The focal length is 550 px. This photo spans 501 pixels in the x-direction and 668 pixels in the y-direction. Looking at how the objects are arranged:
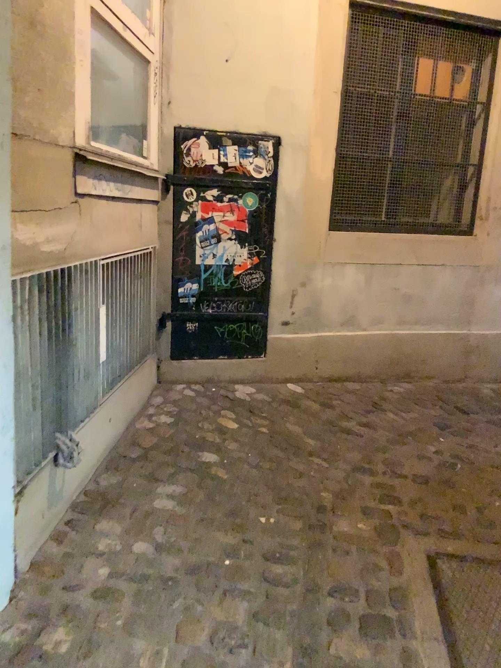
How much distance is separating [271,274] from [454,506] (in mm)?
1608

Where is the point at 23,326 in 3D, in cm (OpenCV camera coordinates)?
(-63, 0, 154)

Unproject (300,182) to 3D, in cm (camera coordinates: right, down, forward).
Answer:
(29, -82, 314)

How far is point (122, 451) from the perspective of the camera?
239cm

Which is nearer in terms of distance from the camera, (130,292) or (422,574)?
(422,574)

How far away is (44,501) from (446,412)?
7.37 feet

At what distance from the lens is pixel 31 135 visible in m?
1.54

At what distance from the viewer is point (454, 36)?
338 cm

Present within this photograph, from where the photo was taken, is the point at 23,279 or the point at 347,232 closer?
the point at 23,279

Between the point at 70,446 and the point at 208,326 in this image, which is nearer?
the point at 70,446

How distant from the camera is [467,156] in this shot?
3625mm

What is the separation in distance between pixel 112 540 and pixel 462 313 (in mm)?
2744

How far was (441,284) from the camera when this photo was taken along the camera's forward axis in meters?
3.59

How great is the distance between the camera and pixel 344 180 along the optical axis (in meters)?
3.30

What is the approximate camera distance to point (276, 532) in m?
1.97

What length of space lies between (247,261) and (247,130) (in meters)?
0.71

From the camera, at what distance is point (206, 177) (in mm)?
2986

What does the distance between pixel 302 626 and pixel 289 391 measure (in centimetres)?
177

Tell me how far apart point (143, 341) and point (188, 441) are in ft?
1.99

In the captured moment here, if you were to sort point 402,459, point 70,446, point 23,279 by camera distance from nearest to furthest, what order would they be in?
point 23,279
point 70,446
point 402,459

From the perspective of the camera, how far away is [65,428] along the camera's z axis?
1901 mm

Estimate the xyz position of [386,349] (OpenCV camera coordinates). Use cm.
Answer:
(88, 15, 355)

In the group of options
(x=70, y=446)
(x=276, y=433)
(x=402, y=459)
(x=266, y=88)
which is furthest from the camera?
(x=266, y=88)
